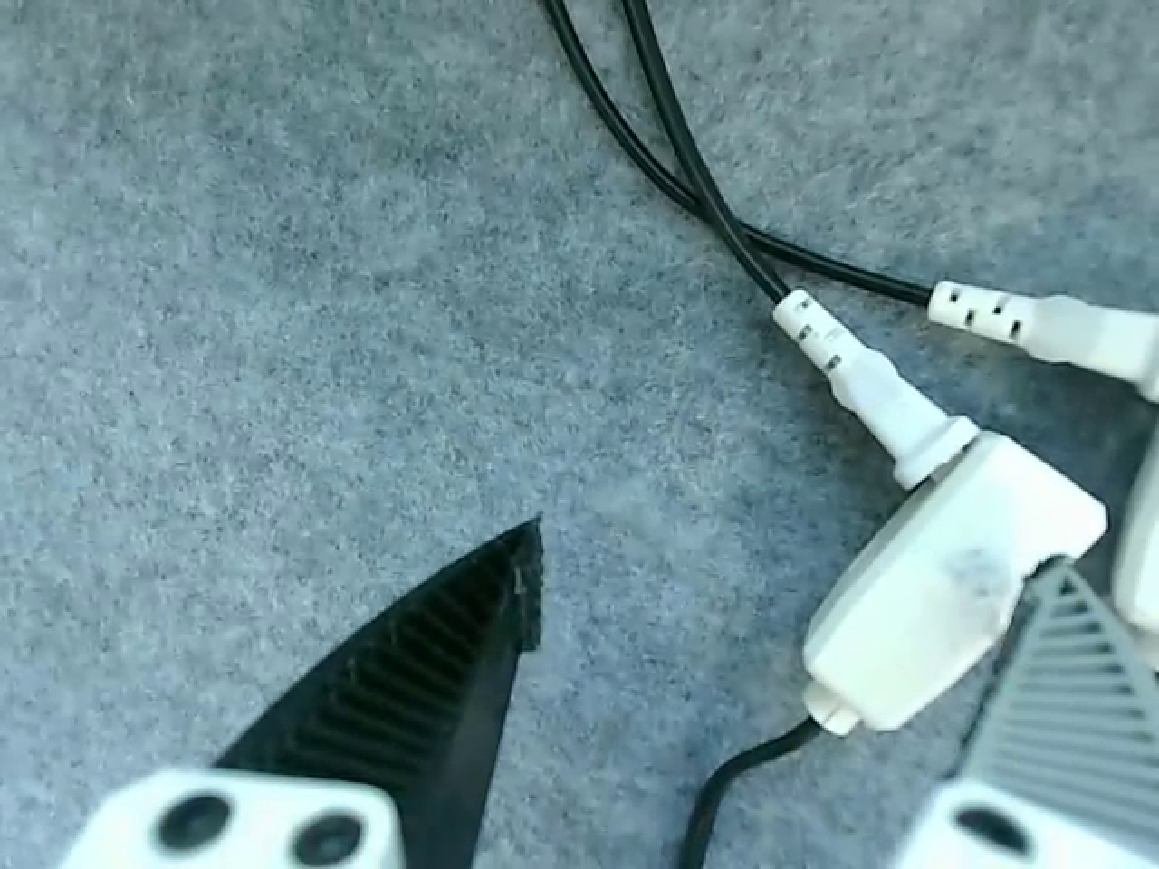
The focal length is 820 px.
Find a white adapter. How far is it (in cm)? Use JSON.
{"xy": [928, 596], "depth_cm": 13.7}
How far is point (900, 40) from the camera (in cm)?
16.5
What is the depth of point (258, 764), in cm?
8.3
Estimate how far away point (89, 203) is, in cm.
22.2
